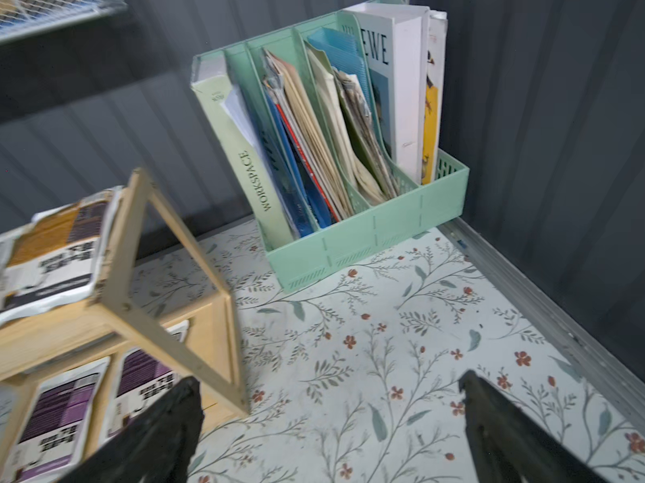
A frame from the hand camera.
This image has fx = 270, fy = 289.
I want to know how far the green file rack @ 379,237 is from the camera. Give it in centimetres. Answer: 43.8cm.
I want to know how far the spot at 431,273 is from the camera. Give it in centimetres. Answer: 41.6cm.
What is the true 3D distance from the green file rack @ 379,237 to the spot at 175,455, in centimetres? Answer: 38.4cm.
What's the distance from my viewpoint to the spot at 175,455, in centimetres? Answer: 8.4cm.
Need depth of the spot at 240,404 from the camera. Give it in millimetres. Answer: 327mm.
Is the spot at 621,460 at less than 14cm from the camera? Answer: No.
